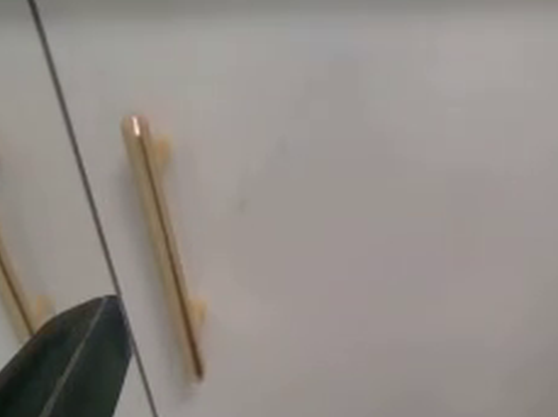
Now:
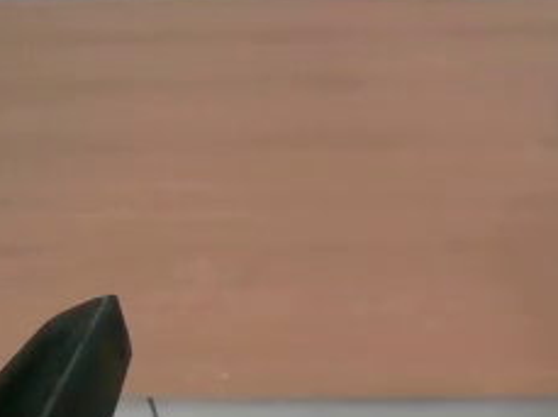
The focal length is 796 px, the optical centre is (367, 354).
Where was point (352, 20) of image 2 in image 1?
out of view
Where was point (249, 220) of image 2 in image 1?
out of view
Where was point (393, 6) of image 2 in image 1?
out of view
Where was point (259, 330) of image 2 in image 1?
out of view
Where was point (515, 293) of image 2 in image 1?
out of view
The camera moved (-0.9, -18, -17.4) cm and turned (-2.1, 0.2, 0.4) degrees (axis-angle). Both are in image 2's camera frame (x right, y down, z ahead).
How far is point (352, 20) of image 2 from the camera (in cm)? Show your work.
Same point in image 1: out of view, so can't triangulate
Depth ≈ 80.6 cm
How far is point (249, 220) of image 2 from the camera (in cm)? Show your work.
Same point in image 1: out of view, so can't triangulate
Depth ≈ 54.7 cm
